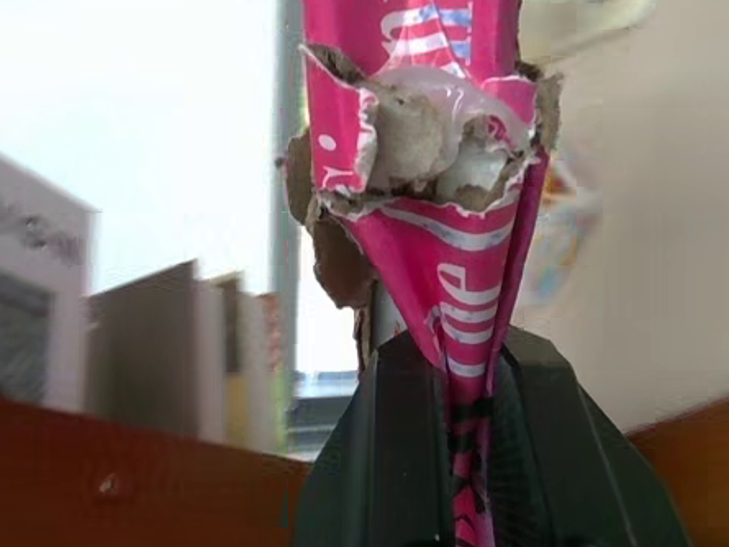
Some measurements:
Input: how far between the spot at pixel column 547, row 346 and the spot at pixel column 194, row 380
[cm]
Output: 21.4
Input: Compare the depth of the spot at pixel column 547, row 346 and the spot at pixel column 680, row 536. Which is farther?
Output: spot at pixel column 547, row 346
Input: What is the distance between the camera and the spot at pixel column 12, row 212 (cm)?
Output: 19.7
